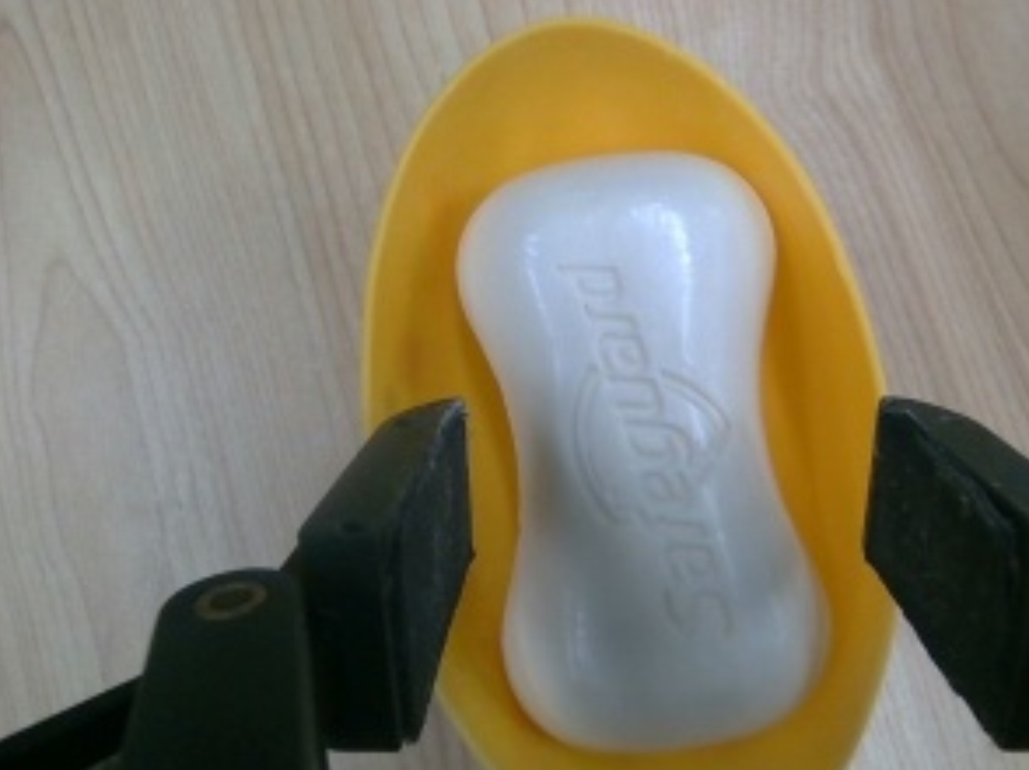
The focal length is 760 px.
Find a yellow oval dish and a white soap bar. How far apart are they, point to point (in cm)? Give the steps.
Yellow oval dish: at (411, 348), depth ≈ 11.0 cm
White soap bar: at (652, 453), depth ≈ 10.9 cm
Difference in the image plane ≈ 3.8 cm
Depth difference = 11.0 - 10.9 = 0.1 cm
Total distance = sqrt(difference in the image plane^2 + depth difference^2) = sqrt(3.8^2 + 0.1^2) = 3.8 cm
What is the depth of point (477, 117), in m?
0.130
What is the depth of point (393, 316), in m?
0.119
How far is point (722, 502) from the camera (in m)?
0.110
